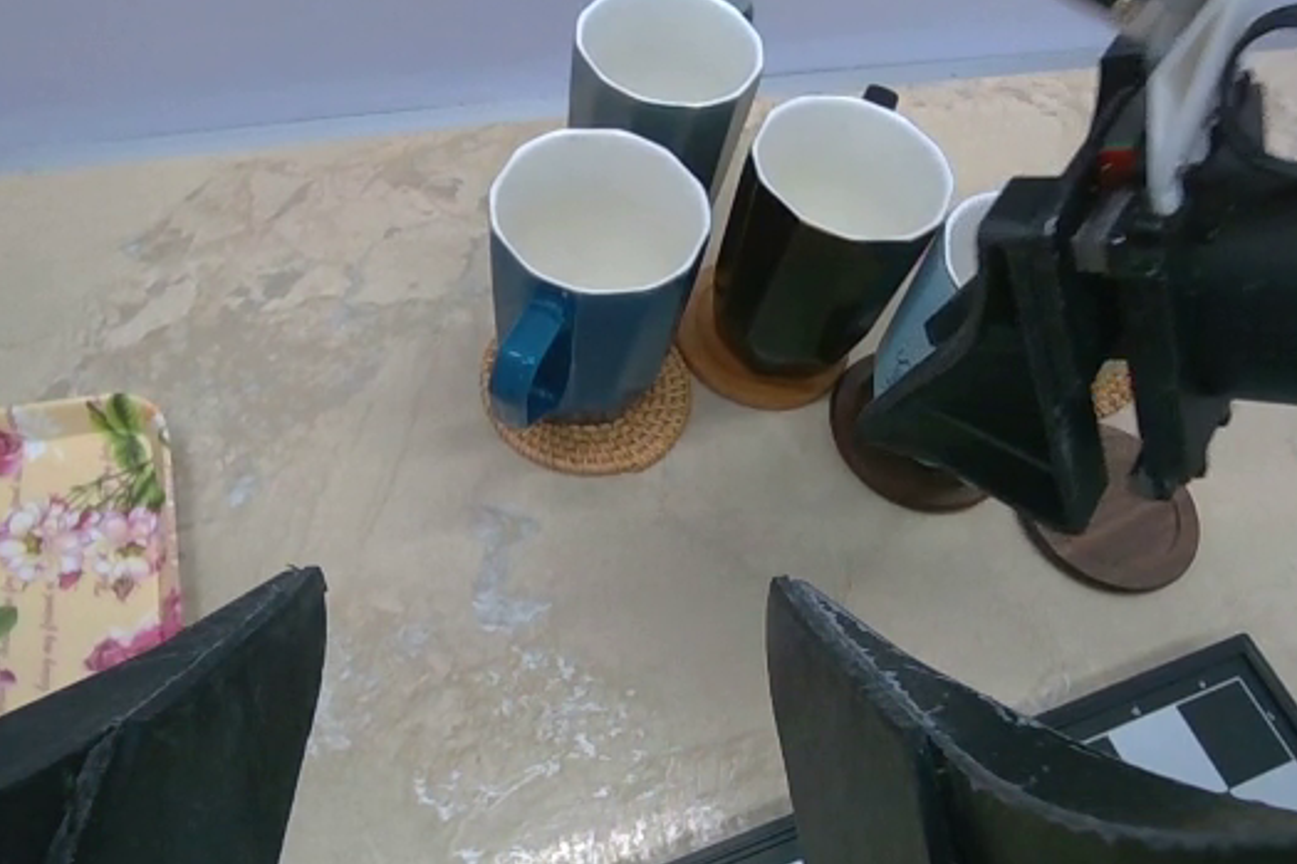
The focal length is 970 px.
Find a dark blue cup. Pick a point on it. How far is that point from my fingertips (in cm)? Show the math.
Where the fingertips would meet: pixel (544, 600), depth ≈ 14.8 cm
Dark blue cup: pixel (600, 221), depth ≈ 37.0 cm
Forward = object depth − fingertip depth = 37.0 − 14.8 = 22.2 cm
Right of the fingertips ≈ 0.9 cm
Down from the fingertips ≈ -10.8 cm
Straight-line distance = √(forward² + right² + down²) = √(22.2² + 0.9² + (-10.8)²) = 24.7 cm
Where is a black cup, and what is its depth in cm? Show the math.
Position in the image: (842, 196)
Edge pixels: (733, 347), (894, 112)
Span in the image = √((894 − 733)² + (347 − 112)²) = 285 px
Actual span ≈ 12.1 cm
Distance = focal length × actual span / span in the image = 970 × 12.1 / 285 = 41.2 cm
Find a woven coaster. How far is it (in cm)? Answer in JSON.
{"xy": [627, 444], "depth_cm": 44.2}
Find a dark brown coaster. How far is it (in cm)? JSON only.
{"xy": [1139, 543], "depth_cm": 44.6}
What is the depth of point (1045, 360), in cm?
23.4
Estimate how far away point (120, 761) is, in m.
0.083
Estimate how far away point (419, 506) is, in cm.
42.0
